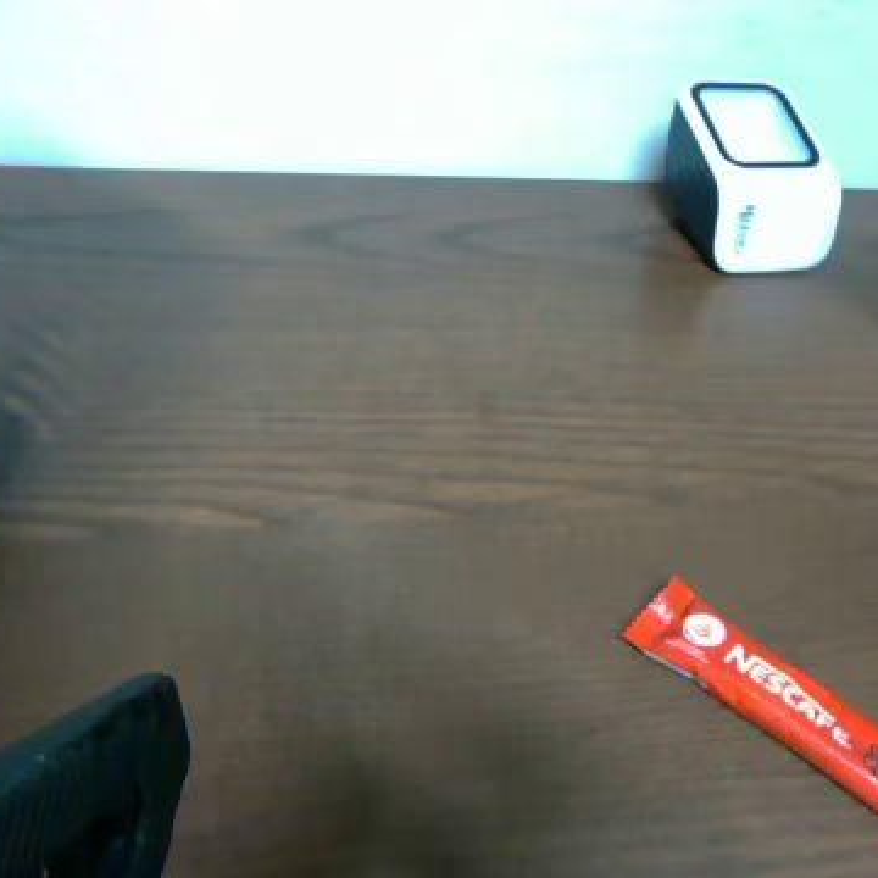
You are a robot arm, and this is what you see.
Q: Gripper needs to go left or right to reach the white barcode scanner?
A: right
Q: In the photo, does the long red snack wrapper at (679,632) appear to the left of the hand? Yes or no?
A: no
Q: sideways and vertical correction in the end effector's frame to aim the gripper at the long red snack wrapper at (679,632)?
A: right: 1.7 inches / down: 4.5 inches
